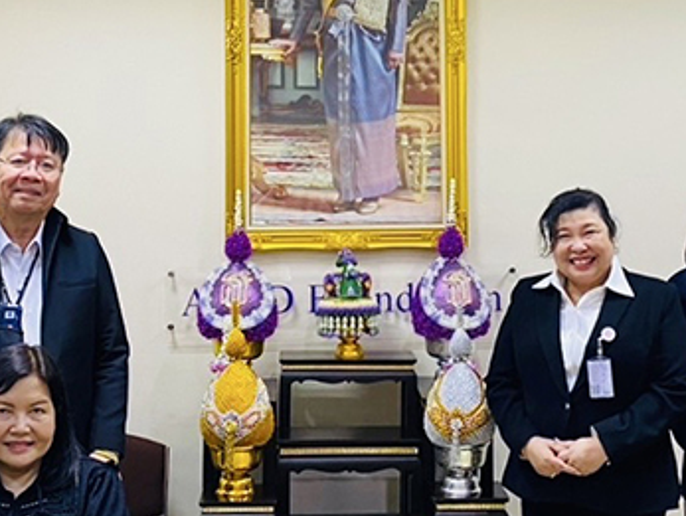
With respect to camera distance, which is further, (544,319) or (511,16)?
(511,16)

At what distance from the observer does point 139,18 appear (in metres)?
4.66

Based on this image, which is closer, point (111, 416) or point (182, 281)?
point (111, 416)

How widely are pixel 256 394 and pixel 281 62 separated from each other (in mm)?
1091

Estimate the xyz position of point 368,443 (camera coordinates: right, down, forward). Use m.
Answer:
(0.07, 0.51, 4.13)

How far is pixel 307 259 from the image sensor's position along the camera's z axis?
4.67m

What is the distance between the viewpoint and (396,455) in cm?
411

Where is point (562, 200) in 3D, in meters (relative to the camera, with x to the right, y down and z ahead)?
(0.52, -0.14, 3.53)

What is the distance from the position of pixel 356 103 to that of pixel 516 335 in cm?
128

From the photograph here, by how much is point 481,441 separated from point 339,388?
2.39ft

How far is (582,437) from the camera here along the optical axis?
3.46m

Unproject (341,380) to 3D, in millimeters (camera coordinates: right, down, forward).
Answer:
(-4, 349, 4277)

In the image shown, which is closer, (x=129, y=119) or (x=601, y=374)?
(x=601, y=374)

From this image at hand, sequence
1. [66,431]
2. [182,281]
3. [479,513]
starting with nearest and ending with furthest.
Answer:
[66,431] → [479,513] → [182,281]

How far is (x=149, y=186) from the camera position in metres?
4.67

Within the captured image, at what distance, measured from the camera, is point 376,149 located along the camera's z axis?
462cm

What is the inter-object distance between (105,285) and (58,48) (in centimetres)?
143

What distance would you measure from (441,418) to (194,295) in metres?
0.84

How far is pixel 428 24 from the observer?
15.1 ft

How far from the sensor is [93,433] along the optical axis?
11.2ft

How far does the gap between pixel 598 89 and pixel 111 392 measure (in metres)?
1.96

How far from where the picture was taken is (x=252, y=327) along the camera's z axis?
4260 mm

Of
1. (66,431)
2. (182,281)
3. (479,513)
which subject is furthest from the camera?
(182,281)
